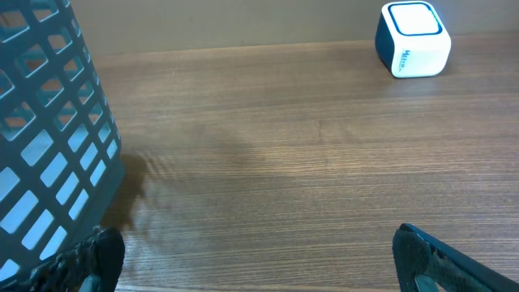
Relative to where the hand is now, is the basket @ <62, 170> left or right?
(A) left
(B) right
A
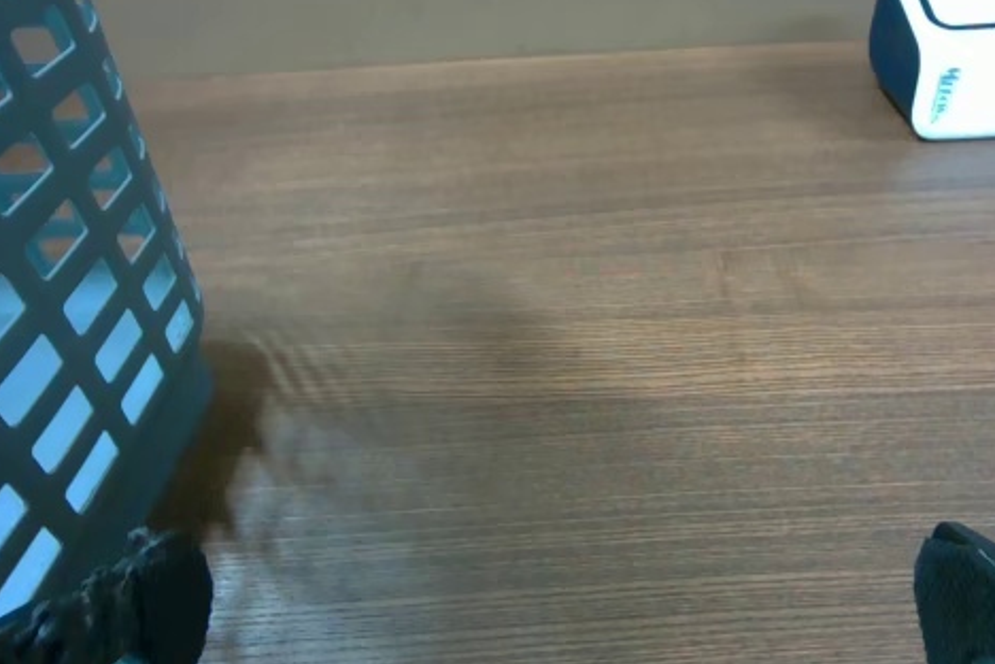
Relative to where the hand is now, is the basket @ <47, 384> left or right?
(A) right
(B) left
B
